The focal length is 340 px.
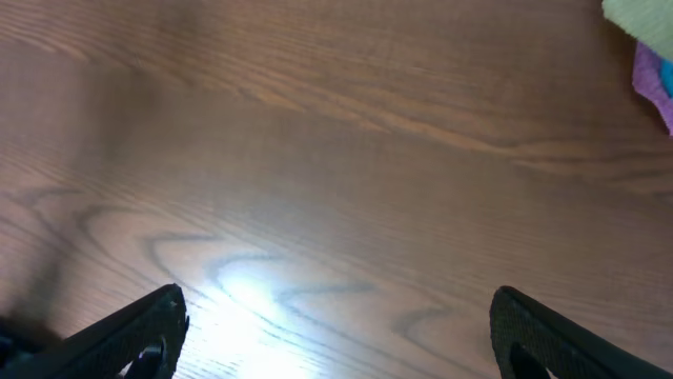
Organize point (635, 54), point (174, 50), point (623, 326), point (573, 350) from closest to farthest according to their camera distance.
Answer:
point (573, 350) → point (623, 326) → point (635, 54) → point (174, 50)

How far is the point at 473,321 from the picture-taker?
0.370m

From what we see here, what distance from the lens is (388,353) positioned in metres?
0.380

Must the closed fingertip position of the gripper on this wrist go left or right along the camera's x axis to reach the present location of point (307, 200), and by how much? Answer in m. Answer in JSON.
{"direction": "left", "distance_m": 0.031}

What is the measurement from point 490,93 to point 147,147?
0.443m

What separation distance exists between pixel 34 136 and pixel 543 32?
0.697 metres

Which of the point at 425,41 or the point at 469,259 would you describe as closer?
the point at 469,259

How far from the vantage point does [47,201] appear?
0.474 metres

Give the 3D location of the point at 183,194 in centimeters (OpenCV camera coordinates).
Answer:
(-19.5, 0.8, 44.2)

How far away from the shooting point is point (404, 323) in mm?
381

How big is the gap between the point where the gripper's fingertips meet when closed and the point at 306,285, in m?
0.320

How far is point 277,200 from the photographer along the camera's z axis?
1.384 ft

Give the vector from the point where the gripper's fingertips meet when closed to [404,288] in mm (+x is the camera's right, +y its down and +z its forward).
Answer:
(81, 79, 291)

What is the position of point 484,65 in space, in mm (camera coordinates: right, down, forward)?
(179, -145, 403)

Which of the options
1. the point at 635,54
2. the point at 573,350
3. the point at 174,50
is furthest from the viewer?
the point at 174,50

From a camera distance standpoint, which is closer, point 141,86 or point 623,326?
point 623,326

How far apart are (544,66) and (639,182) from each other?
0.162m

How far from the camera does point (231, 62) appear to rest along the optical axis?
1.495ft

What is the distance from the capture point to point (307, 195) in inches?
16.40

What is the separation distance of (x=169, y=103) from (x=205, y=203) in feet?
0.491

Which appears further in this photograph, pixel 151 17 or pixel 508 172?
pixel 151 17

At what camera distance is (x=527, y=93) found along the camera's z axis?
0.392 meters

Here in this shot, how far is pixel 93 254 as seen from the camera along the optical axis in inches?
17.84

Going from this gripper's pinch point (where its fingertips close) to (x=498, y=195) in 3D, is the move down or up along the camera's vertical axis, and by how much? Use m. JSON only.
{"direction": "up", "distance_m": 0.027}

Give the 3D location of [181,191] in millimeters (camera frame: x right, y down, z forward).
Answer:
(-198, 4, 444)

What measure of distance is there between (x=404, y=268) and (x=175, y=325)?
327 mm

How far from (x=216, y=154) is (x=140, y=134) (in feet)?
0.386
